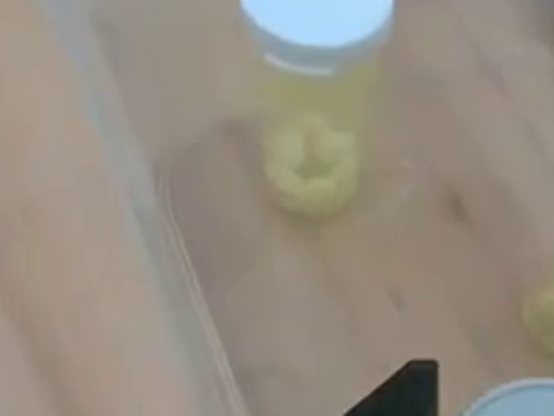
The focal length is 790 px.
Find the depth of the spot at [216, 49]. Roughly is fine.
Depth: 22 cm.

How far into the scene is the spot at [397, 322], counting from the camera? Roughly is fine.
Close to 18 cm.

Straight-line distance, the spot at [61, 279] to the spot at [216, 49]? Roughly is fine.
Roughly 7 cm in a straight line.

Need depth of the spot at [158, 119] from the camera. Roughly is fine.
Its depth is about 21 cm.

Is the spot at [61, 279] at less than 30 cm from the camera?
yes

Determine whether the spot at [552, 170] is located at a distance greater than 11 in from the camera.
no

